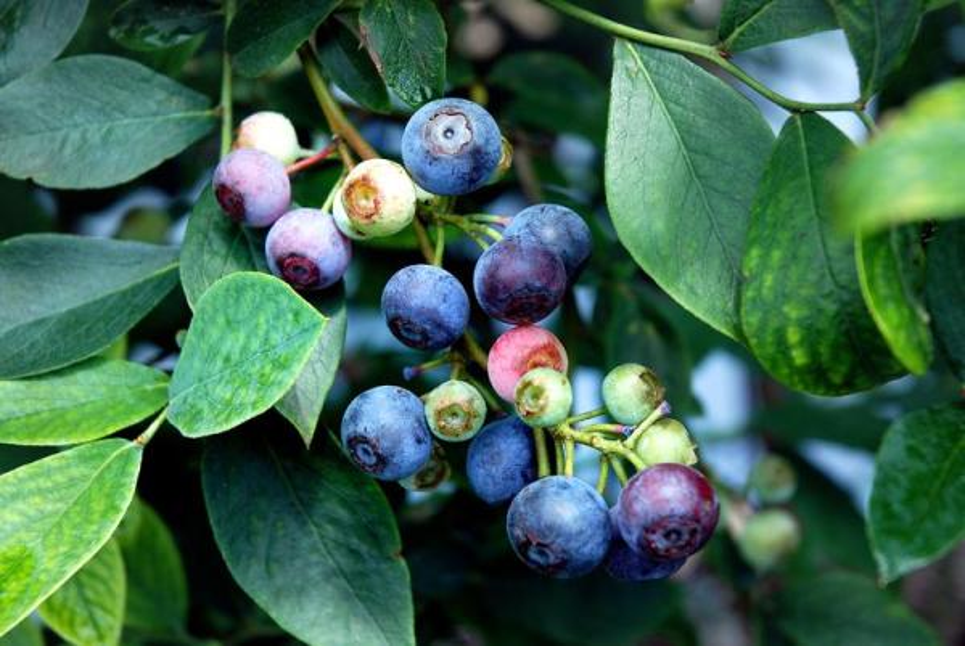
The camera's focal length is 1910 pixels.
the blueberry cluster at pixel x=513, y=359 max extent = 9 centimeters
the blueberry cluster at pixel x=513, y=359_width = 5 centimeters
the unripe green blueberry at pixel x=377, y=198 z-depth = 30 centimeters
